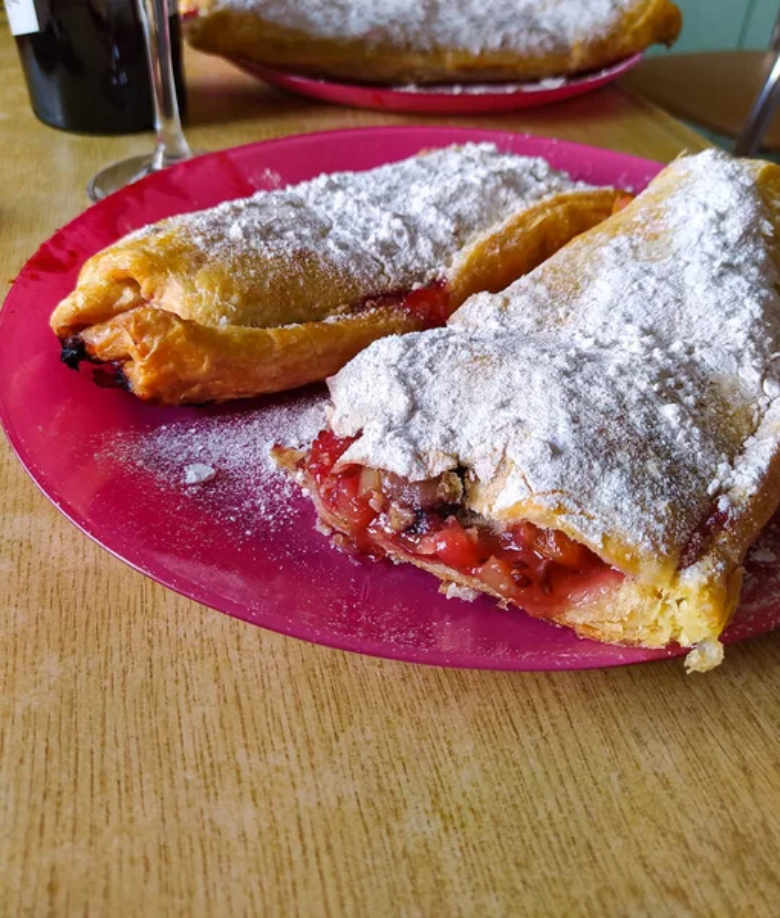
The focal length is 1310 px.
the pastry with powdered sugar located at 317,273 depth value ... 47 centimetres
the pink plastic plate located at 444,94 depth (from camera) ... 67 centimetres
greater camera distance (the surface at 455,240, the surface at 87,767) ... The surface at 455,240
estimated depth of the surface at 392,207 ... 50 centimetres
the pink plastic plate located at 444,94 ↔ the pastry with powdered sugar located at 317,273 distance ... 24 centimetres
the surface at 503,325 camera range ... 45 centimetres
